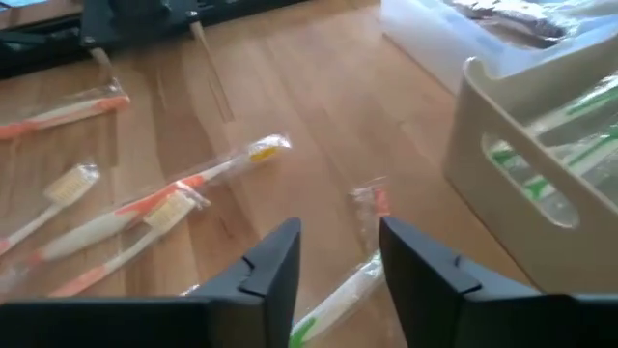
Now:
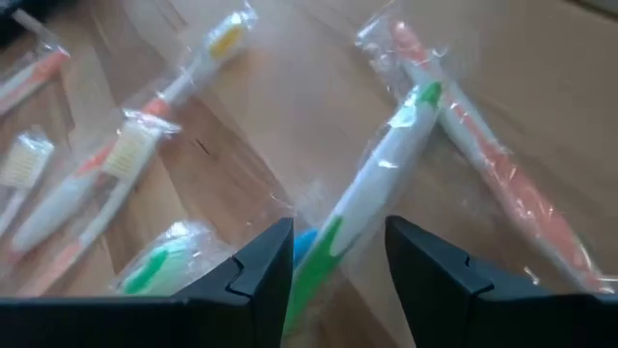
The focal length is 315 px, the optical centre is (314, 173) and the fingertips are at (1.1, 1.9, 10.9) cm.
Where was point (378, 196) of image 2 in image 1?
[341, 312]
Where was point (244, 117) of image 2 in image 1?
[260, 211]
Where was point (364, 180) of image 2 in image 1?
[334, 299]
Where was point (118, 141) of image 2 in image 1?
[162, 201]
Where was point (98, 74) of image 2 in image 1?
[149, 125]
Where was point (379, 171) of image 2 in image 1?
[346, 297]
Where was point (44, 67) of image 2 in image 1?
[106, 104]
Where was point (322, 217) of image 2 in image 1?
[299, 313]
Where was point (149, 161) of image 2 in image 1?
[178, 222]
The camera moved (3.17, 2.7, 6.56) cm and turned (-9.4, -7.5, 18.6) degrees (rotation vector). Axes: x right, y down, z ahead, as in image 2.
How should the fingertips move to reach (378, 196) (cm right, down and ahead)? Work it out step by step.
In image 1: (341, 312)
Lens distortion: small
With the camera's turn undone = (341, 312) rotated by (9.4, 7.5, -18.6) degrees = (414, 236)
Parallax in y = 236 - 196 = 40 px
Pixels from centre = 236 - 173 = 63 px
Depth = (focal length * move down - pixels from centre * move ahead) / parallax = (315 * 2.7 - 63 * 6.56) / 40 = (850.5 - 413.28) / 40 = 437.22 / 40 = 10.9 cm
Right of the camera = (x - centre x) * depth / focal length = (378 - 314) * 10.9 / 315 = 2.2 cm
Down from the camera = (y - centre y) * depth / focal length = (196 - 173) * 10.9 / 315 = 0.8 cm
Offset = (right, down, depth) - fingertips = (2.2, 0.8, 10.9) - (1.1, 1.9, 10.9) = (1.1, -1.1, 0.0) cm
Between the fingers? yes
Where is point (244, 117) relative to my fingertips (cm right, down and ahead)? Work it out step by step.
In image 1: (260, 211)
Lens distortion: small
With the camera's turn undone = (260, 211) rotated by (9.4, 7.5, -18.6) degrees = (308, 168)
Parallax in x = 308 - 244 = 64 px
Pixels from centre = 308 - 314 = -6 px
Depth = (focal length * move right - pixels from centre * move ahead) / parallax = (315 * 3.17 - (-6) * 6.56) / 64 = (998.55 - (-39.36)) / 64 = 1037.91 / 64 = 16.2 cm
Right of the camera = (x - centre x) * depth / focal length = (244 - 314) * 16.2 / 315 = -3.6 cm
Down from the camera = (y - centre y) * depth / focal length = (117 - 173) * 16.2 / 315 = -2.9 cm
Offset = (right, down, depth) - fingertips = (-3.6, -2.9, 16.2) - (1.1, 1.9, 10.9) = (-4.7, -4.8, 5.3) cm
Between the fingers? no
